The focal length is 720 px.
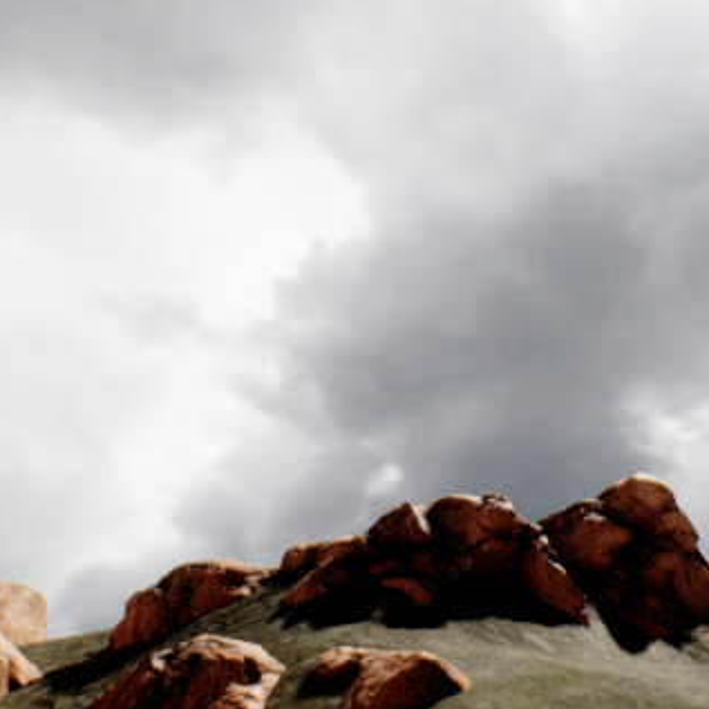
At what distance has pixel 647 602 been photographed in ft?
101

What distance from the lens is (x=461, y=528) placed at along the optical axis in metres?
28.7

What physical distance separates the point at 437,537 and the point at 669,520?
1248cm

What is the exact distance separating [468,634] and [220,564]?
15.9 metres

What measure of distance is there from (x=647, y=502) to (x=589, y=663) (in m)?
15.5

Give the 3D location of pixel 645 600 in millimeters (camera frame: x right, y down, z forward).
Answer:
(13455, 11733, 30802)

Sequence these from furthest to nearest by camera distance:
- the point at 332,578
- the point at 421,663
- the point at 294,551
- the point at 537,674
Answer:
the point at 294,551 → the point at 332,578 → the point at 537,674 → the point at 421,663

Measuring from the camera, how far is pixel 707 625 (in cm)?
3033

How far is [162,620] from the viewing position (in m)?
33.9

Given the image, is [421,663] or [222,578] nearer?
[421,663]

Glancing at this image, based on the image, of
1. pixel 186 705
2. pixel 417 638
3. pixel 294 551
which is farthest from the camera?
pixel 294 551

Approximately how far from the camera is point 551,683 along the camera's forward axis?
17762 mm

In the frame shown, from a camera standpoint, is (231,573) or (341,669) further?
(231,573)

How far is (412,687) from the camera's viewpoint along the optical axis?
1683 cm

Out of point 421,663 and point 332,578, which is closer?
point 421,663

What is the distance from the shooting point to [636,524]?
113ft

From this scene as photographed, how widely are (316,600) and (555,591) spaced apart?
9.16 m

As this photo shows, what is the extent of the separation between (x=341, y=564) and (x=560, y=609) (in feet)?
28.5

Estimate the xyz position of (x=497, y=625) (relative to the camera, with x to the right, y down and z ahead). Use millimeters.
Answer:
(5105, 9691, 24083)

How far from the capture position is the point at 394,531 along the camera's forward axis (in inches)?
1166

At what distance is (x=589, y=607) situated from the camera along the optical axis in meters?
27.7

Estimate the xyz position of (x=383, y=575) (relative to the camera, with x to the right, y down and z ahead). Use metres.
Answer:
(1.35, 8.80, 27.30)

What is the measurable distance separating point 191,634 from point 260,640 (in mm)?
6975
